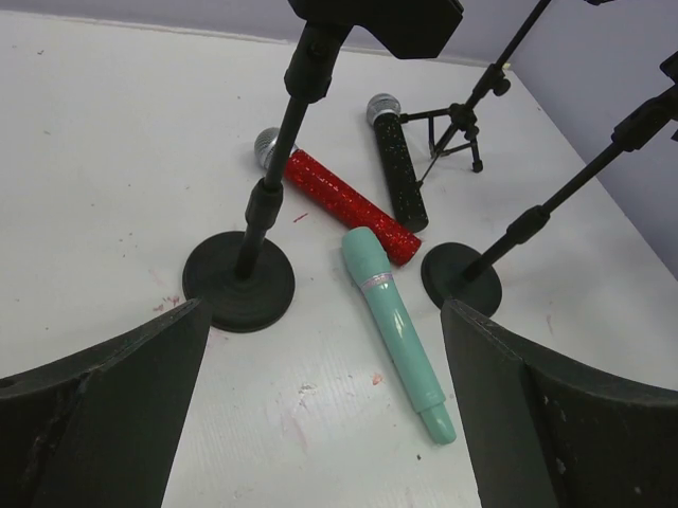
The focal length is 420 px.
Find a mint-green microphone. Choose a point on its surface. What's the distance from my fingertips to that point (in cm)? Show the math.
Where the fingertips would meet: at (323, 311), depth ≈ 14.9 cm
Mint-green microphone: at (366, 258), depth ≈ 44.4 cm
Ahead = object depth - fingertip depth = 44.4 - 14.9 = 29.5 cm
Right of the fingertips ≈ 3.2 cm
Down from the fingertips ≈ -1.9 cm
Total distance = sqrt(ahead^2 + right^2 + down^2) = sqrt(29.5^2 + 3.2^2 + (-1.9)^2) = 29.7 cm
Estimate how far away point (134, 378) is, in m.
0.10
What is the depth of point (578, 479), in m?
0.07
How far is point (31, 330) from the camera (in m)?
0.33
